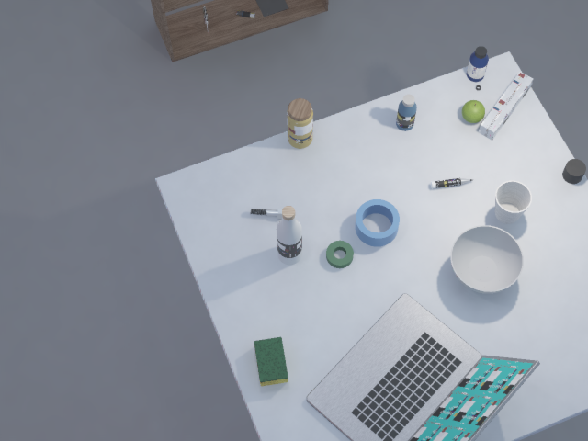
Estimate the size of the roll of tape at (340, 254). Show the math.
Actual span ≈ 6.5 cm
Edges: (326, 254), (353, 254)
Span in the image = 353 − 326 = 27 px
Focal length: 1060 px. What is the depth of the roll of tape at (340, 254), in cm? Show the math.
Depth = focal length × actual span / span in the image = 1060 × 6.5 / 27 = 255.2 cm
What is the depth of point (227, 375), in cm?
337.0
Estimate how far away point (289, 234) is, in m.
2.438
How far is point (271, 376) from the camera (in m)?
2.415
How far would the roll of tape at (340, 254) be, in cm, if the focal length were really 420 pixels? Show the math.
Depth = focal length × actual span / span in the image = 420 × 6.5 / 27 = 101.1 cm
